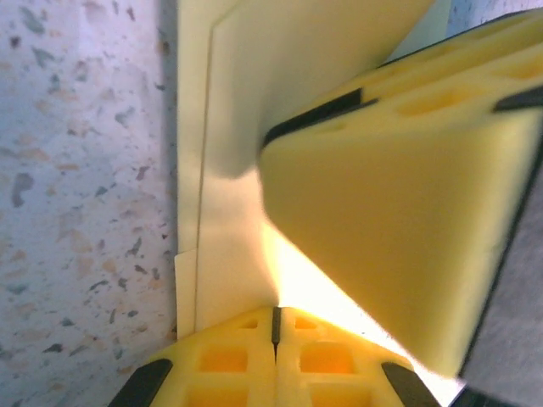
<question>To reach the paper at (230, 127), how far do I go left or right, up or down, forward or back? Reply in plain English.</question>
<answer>I'd say 0.4 inches left, 2.2 inches up and 0.1 inches back.</answer>
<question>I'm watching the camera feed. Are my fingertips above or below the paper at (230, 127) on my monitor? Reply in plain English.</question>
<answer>The fingertips appear below the paper at (230, 127) in the picture.</answer>
